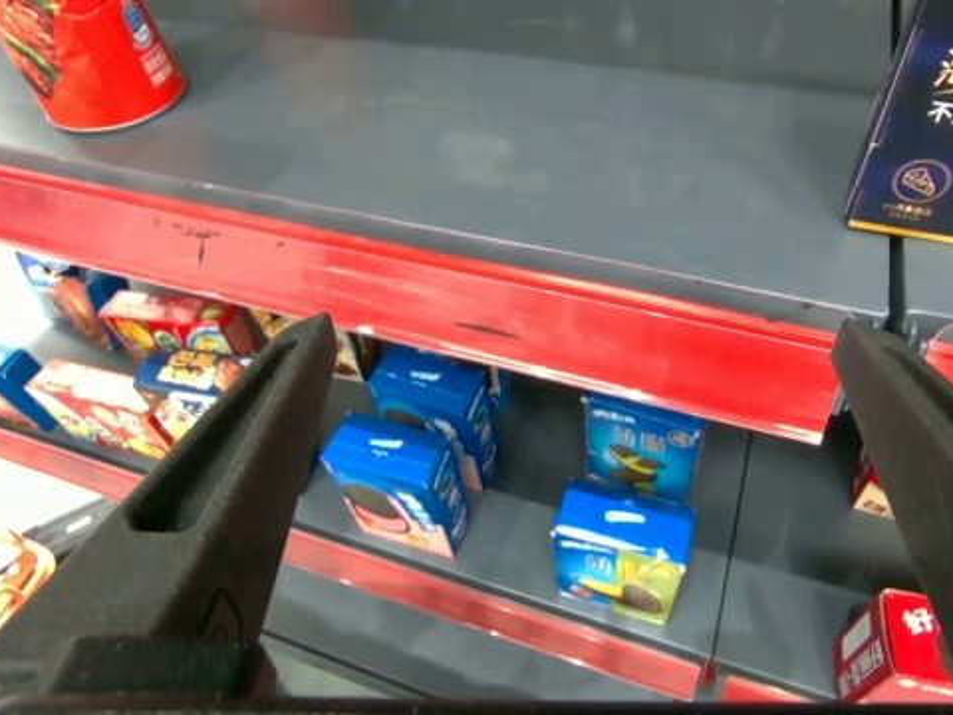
[request] Determine whether the dark-blue box at (622,533) is narrower than 24 centimetres. Yes or no?
[reply] Yes
[request] dist the dark-blue box at (622,533) to the can at (84,46) (centimetres)? A rough figure will do. Write numbers in words.
[reply] Forty-four centimetres
[request] distance from camera to the can at (84,46) (centimetres)? A rough figure will do. Write numbers in words.
[reply] Twenty-nine centimetres
